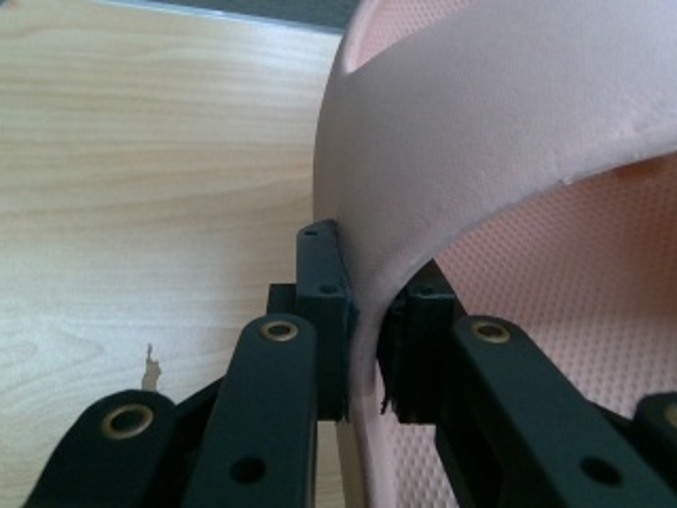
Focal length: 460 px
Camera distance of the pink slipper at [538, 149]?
72 mm.
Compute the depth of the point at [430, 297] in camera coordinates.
80 mm.
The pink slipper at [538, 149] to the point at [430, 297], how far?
29 mm.
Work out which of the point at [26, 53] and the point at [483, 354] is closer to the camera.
The point at [483, 354].
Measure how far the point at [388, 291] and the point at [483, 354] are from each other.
21 mm.
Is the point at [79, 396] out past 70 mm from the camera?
Yes.
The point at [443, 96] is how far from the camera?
85 mm.
